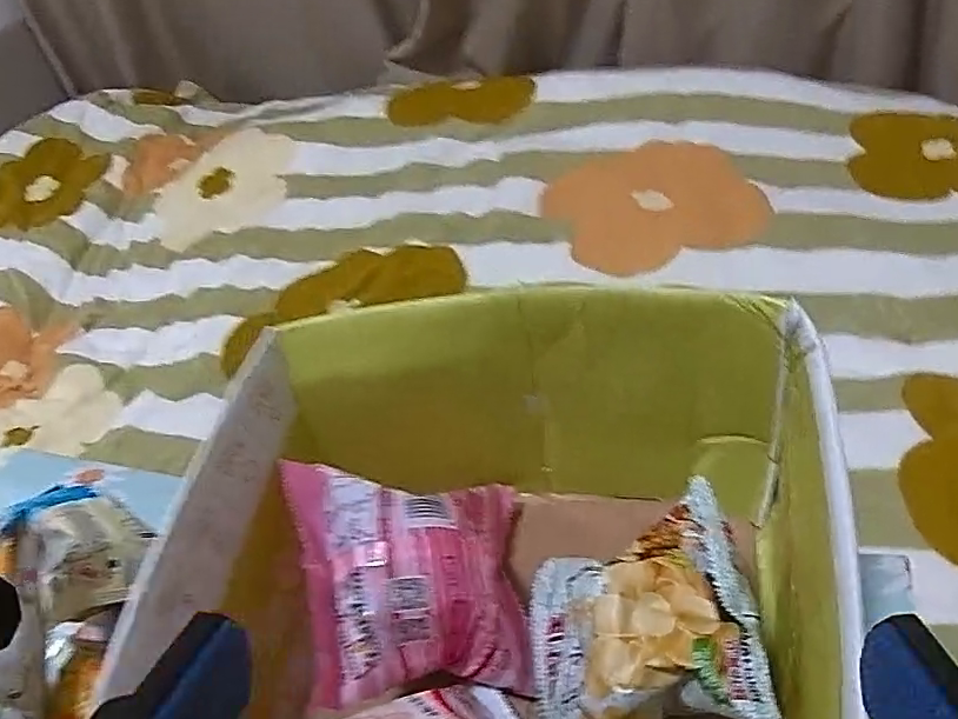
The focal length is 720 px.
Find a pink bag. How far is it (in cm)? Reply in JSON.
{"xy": [404, 577], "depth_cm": 29.5}
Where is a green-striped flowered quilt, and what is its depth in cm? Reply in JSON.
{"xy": [102, 268], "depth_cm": 101.4}
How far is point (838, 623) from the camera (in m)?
0.207
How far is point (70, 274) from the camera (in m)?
1.012
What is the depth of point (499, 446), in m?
0.374
